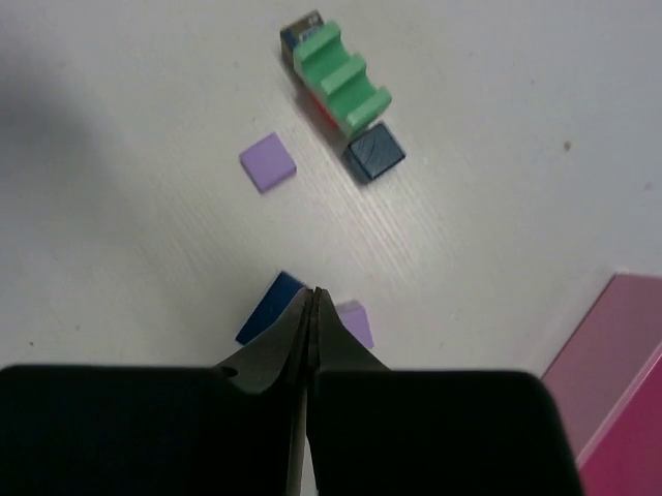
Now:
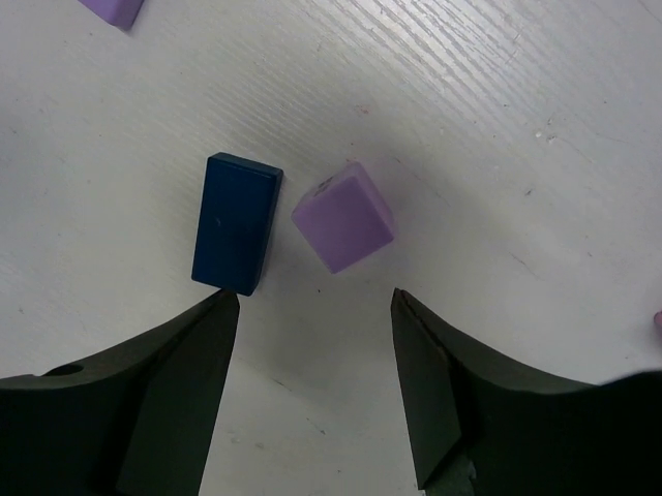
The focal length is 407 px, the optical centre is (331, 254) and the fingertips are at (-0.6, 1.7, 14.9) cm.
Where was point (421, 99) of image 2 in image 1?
[398, 285]
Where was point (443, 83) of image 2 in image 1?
[410, 283]
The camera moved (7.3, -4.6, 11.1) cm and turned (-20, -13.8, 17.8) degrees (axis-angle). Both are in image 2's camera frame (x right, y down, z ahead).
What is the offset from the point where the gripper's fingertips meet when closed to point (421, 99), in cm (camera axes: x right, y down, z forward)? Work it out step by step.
Same point in image 1: (398, 285)
Lens distortion: small
Without the rotation = (398, 285) rotated by (20, 13.8, -17.8) degrees = (494, 96)
Shift in x = 494 − 421 = 73 px
Pixels from centre = 494 − 331 = 163 px
Depth = (focal length × move right − pixels from centre × move ahead) / shift = (407 × 7.3 − 163 × 11.1) / 73 = (2971.1 − 1809.3) / 73 = 1161.8 / 73 = 15.9 cm
Right of the camera = (x − centre x) × depth / focal length = (421 − 331) × 15.9 / 407 = 3.5 cm
Down from the camera = (y − centre y) × depth / focal length = (99 − 254) × 15.9 / 407 = -6.1 cm
Offset = (right, down, depth) − fingertips = (3.5, -6.1, 15.9) − (-0.6, 1.7, 14.9) = (4.1, -7.8, 1.0) cm
Would closing now pinch that exact spot? no
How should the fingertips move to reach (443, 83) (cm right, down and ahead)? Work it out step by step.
Same point in image 1: (410, 283)
Lens distortion: small
Without the rotation = (410, 283) rotated by (20, 13.8, -17.8) degrees = (507, 89)
Shift in x = 507 − 443 = 64 px
Pixels from centre = 507 − 331 = 176 px
Depth = (focal length × move right − pixels from centre × move ahead) / shift = (407 × 7.3 − 176 × 11.1) / 64 = (2971.1 − 1953.6) / 64 = 1017.5 / 64 = 15.9 cm
Right of the camera = (x − centre x) × depth / focal length = (443 − 331) × 15.9 / 407 = 4.4 cm
Down from the camera = (y − centre y) × depth / focal length = (83 − 254) × 15.9 / 407 = -6.7 cm
Offset = (right, down, depth) − fingertips = (4.4, -6.7, 15.9) − (-0.6, 1.7, 14.9) = (5.0, -8.4, 1.0) cm
Would closing now pinch that exact spot? no
